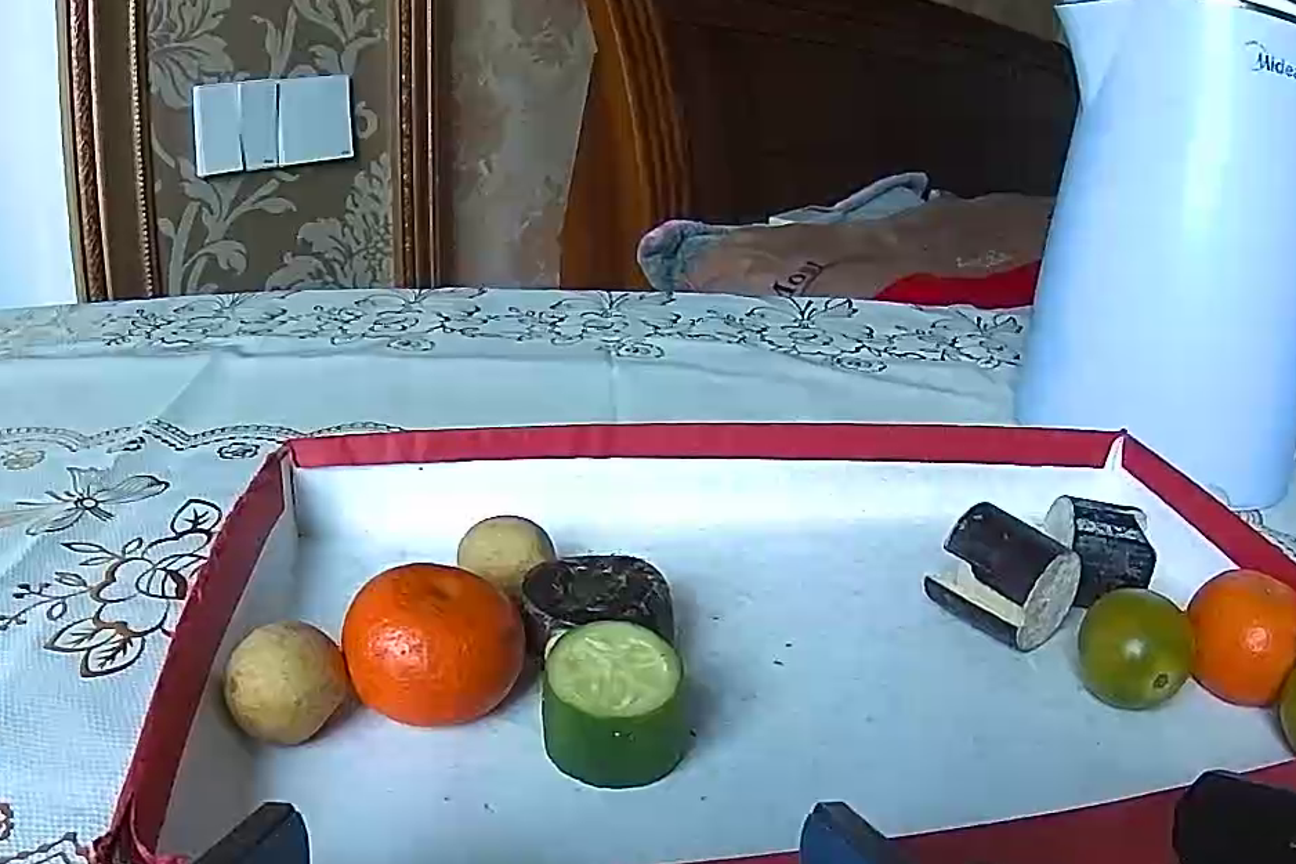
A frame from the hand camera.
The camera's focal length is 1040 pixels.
From the camera's viewpoint, the closer of the white electric kettle and the wooden headboard is the white electric kettle.
The true width of the tangerine near column 431, row 635 is 4.3 cm.
